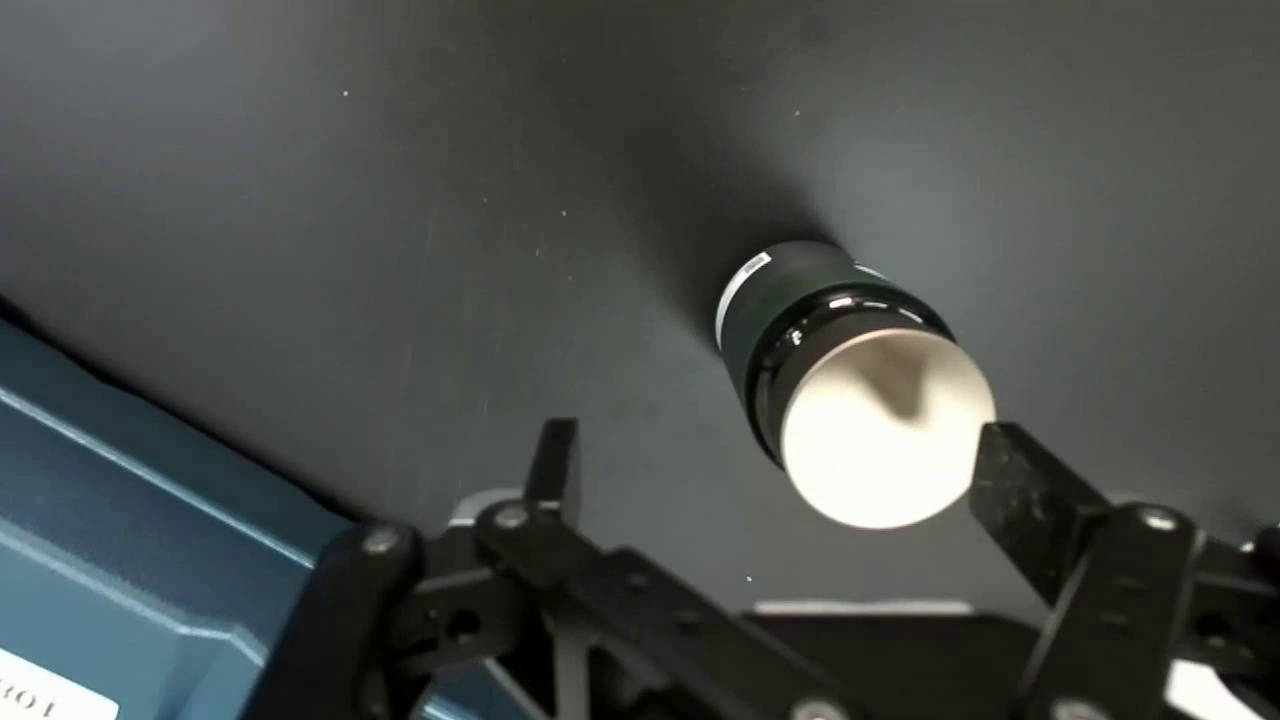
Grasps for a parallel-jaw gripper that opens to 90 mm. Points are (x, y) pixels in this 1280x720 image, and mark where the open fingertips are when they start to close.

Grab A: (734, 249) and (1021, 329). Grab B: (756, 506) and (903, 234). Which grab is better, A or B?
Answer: B

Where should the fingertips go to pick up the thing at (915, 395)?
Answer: [[729, 470], [965, 286]]

